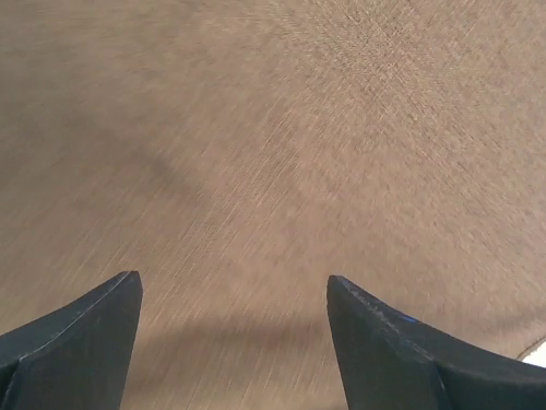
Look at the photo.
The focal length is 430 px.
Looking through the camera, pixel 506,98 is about 27 centimeters away.
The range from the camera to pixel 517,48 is 26 centimeters.
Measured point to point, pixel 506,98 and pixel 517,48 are 3 centimeters apart.
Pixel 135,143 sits 18 centimeters from the camera.
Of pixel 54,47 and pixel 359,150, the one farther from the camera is pixel 359,150.
